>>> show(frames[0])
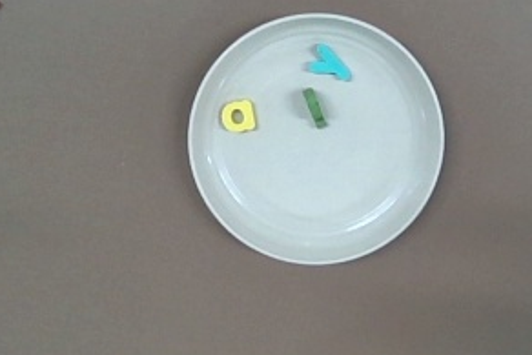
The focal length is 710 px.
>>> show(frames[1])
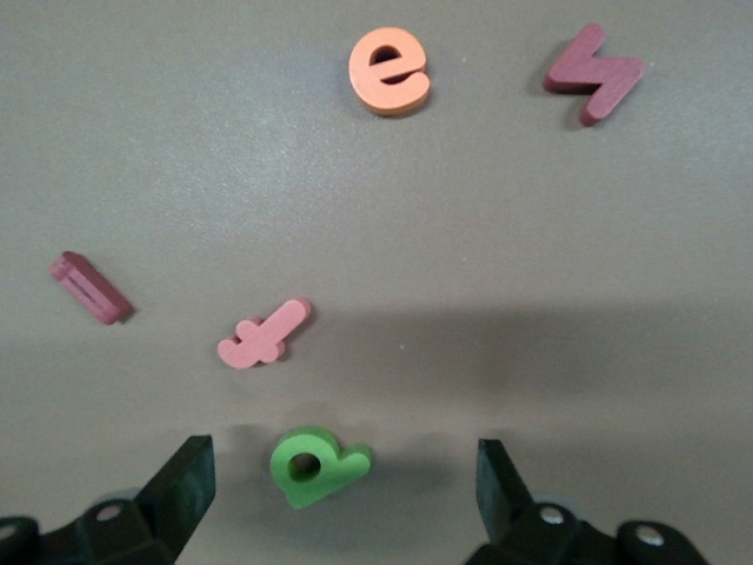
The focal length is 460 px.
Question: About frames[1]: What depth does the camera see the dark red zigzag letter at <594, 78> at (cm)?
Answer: It's 14.4cm away.

